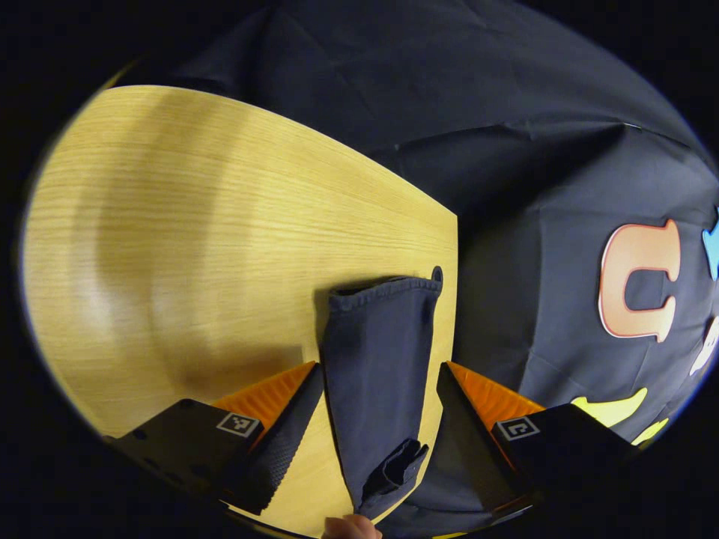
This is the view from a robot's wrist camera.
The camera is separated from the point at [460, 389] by 10 centimeters.
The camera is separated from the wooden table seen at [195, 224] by 11 centimeters.
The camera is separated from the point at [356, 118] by 49 centimeters.
